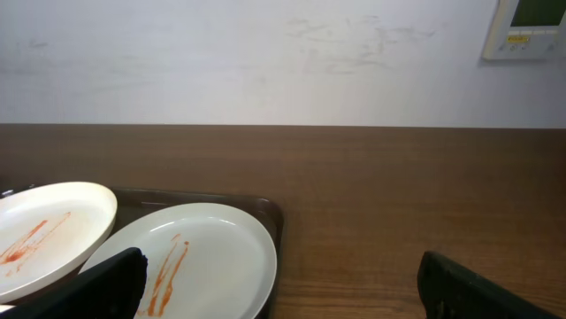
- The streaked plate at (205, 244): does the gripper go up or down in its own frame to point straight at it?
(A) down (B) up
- A
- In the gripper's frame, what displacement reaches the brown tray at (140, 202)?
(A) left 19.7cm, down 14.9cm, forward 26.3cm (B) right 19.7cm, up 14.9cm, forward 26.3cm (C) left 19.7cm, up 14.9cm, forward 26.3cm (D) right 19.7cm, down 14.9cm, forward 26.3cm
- A
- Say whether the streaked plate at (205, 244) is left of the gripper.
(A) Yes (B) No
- A
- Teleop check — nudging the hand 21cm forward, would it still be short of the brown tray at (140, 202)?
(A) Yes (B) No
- A
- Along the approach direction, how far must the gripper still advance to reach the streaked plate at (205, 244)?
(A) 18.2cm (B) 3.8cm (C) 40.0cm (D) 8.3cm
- A
